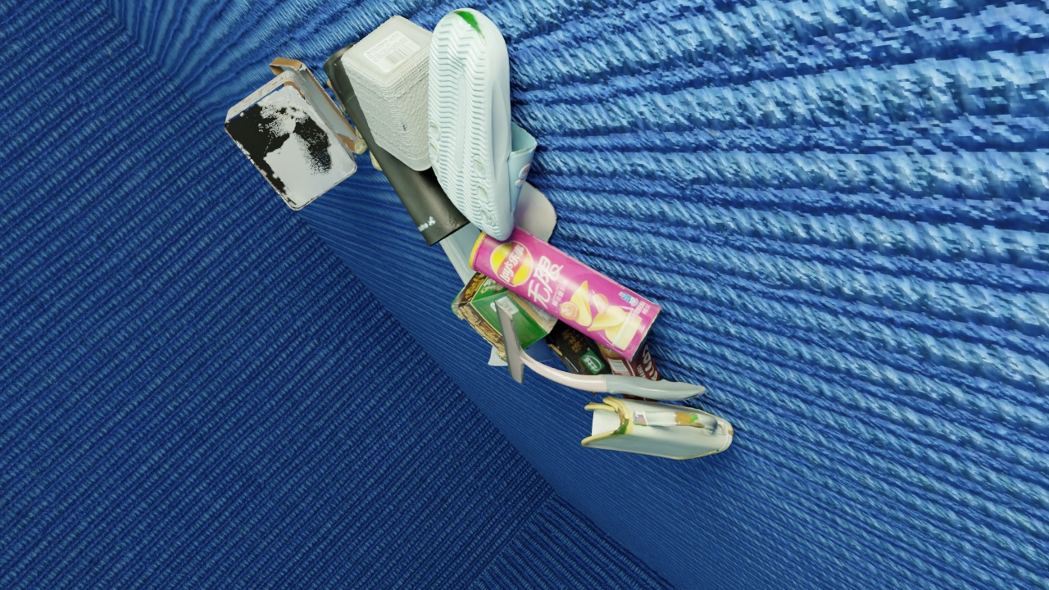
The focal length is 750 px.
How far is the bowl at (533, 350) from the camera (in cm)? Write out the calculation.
Edge pixels: (487, 363), (553, 353)
Physical span across the view ≈ 11.9 cm
Span in pixels = √((553 - 487)² + (363 - 353)²) = 67 px
Distance = focal length · physical span / span in pixels = 750 · 11.9 / 67 = 133.2 cm
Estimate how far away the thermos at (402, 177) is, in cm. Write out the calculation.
Edge pixels: (332, 54), (451, 234)
Physical span across the view ≈ 25.7 cm
Span in pixels = √((451 - 332)² + (234 - 54)²) = 216 px
Distance = focal length · physical span / span in pixels = 750 · 25.7 / 216 = 89.2 cm
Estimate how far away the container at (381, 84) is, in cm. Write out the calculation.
Edge pixels: (399, 15), (398, 159)
Physical span across the view ≈ 14.6 cm
Span in pixels = √((399 - 398)² + (159 - 15)²) = 144 px
Distance = focal length · physical span / span in pixels = 750 · 14.6 / 144 = 76.0 cm
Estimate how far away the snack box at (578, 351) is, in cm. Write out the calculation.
Edge pixels: (557, 322), (601, 374)
Physical span across the view ≈ 9.7 cm
Span in pixels = √((601 - 557)² + (374 - 322)²) = 68 px
Distance = focal length · physical span / span in pixels = 750 · 9.7 / 68 = 107.0 cm
